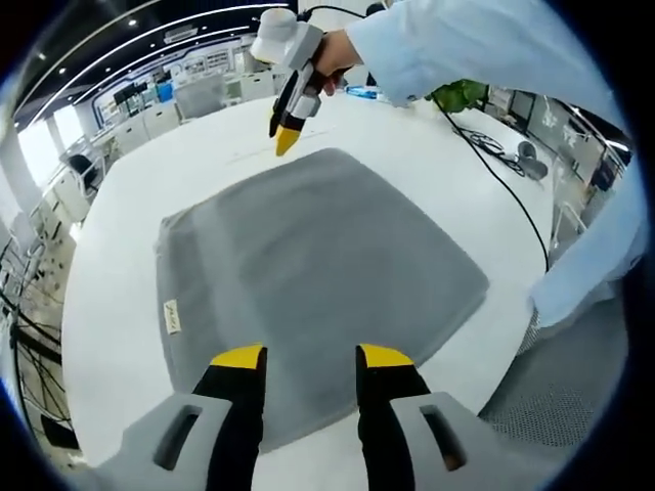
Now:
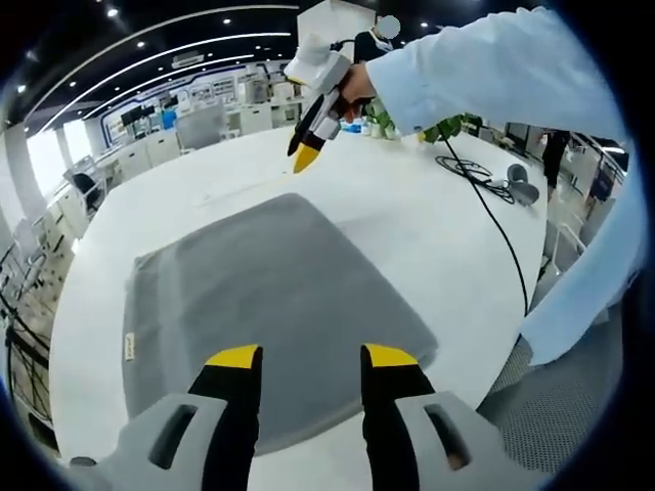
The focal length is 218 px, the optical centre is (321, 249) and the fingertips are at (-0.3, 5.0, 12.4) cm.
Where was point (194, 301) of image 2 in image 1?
[245, 258]
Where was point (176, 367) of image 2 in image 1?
[240, 333]
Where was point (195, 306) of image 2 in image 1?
[247, 264]
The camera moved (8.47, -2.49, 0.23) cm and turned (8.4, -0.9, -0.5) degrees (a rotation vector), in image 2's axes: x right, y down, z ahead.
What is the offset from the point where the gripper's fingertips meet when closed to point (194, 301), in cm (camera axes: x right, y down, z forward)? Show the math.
Same point in image 1: (245, 258)
Lens distortion: too large to triangulate
Depth by eye ≈ 24.5 cm
Right of the camera ≈ -16.5 cm
Down from the camera ≈ 6.8 cm
Offset = (right, down, depth) - fingertips = (-16.5, 6.8, 24.5) - (-0.3, 5.0, 12.4) = (-16.2, 1.8, 12.1) cm
Is that point where the fingertips would close? no
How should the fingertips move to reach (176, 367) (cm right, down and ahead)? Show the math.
Same point in image 1: (240, 333)
Lens distortion: too large to triangulate
Depth by eye ≈ 17.6 cm
Right of the camera ≈ -16.1 cm
Down from the camera ≈ 13.3 cm
Offset = (right, down, depth) - fingertips = (-16.1, 13.3, 17.6) - (-0.3, 5.0, 12.4) = (-15.8, 8.3, 5.2) cm
Is that point where the fingertips would close? no
